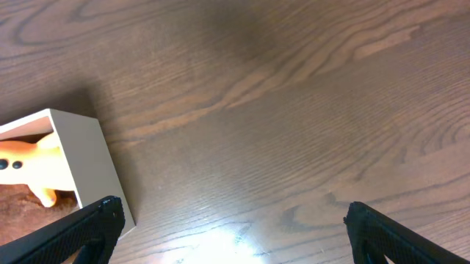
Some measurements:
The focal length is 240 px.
<question>Determine the axial distance between the fingertips and the yellow-orange toy. Give it in m.</question>
<answer>approximately 0.189 meters</answer>
<question>I need to line up with the yellow-orange toy. How far sideways? Give it in m.</question>
<answer>0.263 meters left</answer>
